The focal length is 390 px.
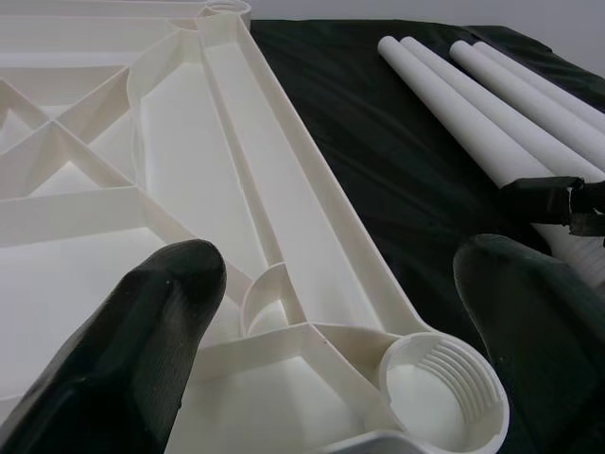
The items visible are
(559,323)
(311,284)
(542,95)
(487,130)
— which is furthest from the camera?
(542,95)

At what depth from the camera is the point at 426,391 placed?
0.543ft

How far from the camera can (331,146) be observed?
12.41 inches

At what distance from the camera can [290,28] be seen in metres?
0.479

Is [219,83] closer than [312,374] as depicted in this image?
No

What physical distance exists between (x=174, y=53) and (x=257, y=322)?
0.286 metres

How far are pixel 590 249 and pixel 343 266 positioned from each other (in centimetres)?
14.8

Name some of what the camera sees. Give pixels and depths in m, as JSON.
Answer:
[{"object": "round threaded socket", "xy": [443, 382], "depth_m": 0.169}]

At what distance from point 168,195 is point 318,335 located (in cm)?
13.7

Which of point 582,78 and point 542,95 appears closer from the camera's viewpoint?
point 542,95

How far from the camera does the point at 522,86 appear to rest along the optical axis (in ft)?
1.331

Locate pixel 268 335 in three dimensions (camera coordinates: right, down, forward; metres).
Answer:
(-0.017, 0.046, 0.163)

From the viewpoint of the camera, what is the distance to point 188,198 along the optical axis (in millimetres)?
243

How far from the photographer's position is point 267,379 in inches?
6.28

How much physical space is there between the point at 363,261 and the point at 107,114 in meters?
0.221

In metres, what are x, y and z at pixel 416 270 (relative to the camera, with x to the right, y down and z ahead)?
(0.067, 0.028, 0.236)

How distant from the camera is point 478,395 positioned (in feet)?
0.532

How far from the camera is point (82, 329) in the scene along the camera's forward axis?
0.203 feet
